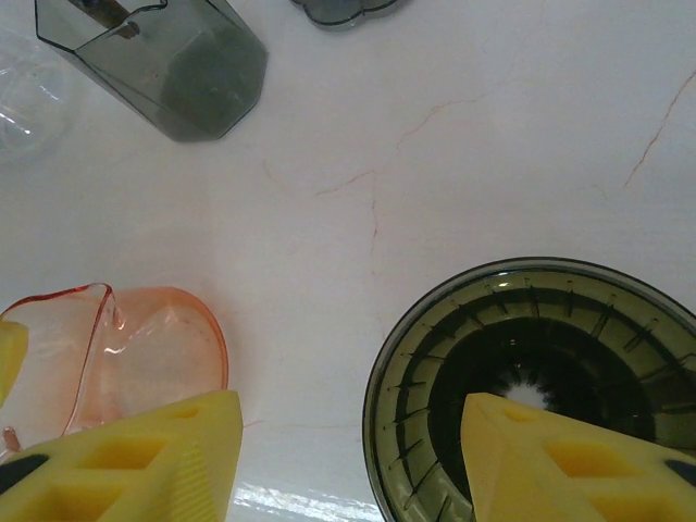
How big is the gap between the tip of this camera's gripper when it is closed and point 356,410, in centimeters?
13.5

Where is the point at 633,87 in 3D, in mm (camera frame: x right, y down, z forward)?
(141, -85, 207)

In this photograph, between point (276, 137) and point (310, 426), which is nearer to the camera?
point (310, 426)

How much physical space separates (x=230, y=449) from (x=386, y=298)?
149mm

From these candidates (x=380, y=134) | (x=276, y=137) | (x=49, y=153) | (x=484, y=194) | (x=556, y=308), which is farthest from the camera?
(x=49, y=153)

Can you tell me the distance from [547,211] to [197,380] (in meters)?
0.22

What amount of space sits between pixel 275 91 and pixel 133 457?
251 mm

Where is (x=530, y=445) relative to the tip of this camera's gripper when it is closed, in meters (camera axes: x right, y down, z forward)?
(0.028, -0.004, -0.026)

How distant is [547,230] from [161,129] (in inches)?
9.56

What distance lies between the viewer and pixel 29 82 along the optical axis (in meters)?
0.37

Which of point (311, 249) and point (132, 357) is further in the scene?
point (132, 357)

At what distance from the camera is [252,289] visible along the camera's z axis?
25.5 centimetres

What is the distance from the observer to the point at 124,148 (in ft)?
1.03

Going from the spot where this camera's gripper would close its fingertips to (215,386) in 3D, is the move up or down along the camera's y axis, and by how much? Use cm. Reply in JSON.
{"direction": "down", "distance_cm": 4.0}

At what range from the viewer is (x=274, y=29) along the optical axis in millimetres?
287

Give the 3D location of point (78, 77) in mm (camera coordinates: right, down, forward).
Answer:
(-218, -150, 346)

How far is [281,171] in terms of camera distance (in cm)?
26.5

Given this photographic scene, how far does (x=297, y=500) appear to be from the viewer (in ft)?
0.73

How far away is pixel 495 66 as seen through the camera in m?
0.23

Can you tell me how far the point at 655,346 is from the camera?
0.12 meters

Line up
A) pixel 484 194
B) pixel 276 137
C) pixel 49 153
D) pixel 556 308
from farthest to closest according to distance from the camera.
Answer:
pixel 49 153
pixel 276 137
pixel 484 194
pixel 556 308

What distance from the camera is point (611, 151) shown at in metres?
0.20

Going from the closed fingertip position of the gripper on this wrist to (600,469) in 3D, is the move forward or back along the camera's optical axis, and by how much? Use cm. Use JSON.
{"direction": "back", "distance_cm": 2.6}

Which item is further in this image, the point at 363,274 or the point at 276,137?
the point at 276,137

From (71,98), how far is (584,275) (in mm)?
392

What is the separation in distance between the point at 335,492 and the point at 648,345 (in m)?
0.16

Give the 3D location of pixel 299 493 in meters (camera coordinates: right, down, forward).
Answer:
(-0.024, 0.122, 0.223)
